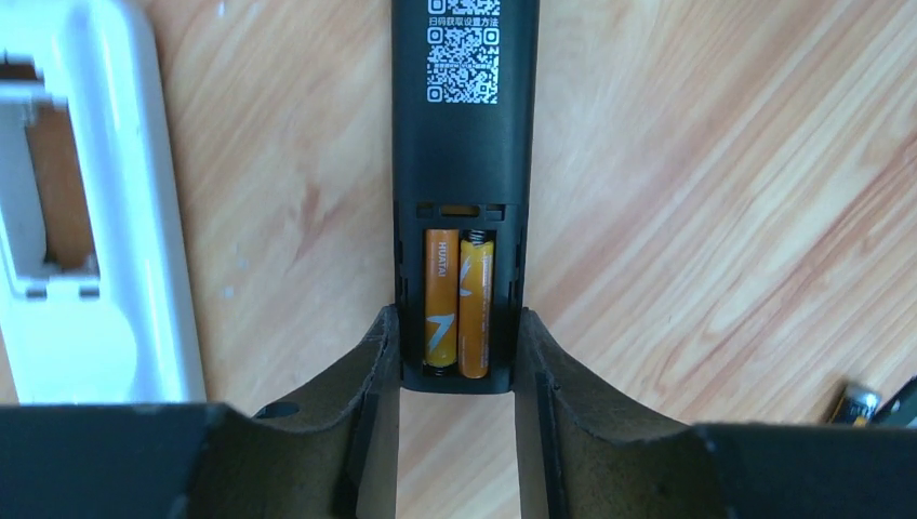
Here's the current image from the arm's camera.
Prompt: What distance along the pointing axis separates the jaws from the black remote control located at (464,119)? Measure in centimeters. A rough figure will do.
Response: about 3 cm

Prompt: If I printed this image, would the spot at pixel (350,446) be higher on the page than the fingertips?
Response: no

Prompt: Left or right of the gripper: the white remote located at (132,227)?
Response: left

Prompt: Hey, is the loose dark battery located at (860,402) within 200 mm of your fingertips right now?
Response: yes

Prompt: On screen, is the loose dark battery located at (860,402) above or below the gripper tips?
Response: below

